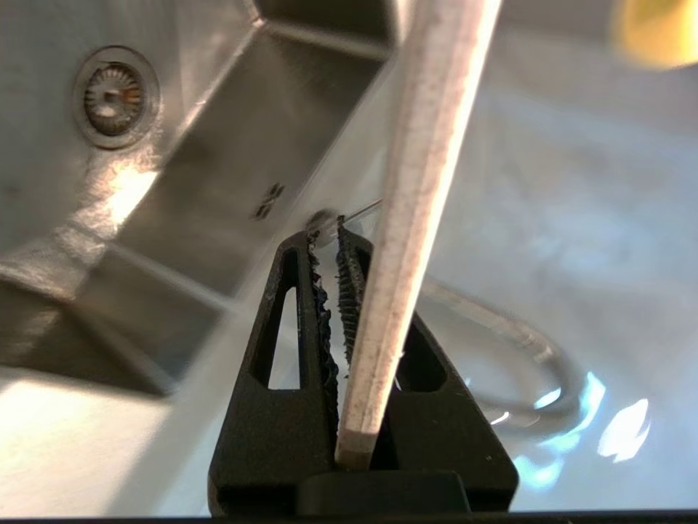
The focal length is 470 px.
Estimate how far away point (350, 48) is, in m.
0.61
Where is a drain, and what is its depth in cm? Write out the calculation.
Position in the image: (116, 93)
Opposite edges: (116, 46), (116, 148)
Size in the image = 148 - 46 = 102 px
True size ≈ 11.2 cm
Distance from the camera = focal length * true size / size in the image = 470 * 11.2 / 102 = 51.6 cm
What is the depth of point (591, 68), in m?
0.63
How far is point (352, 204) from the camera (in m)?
0.63
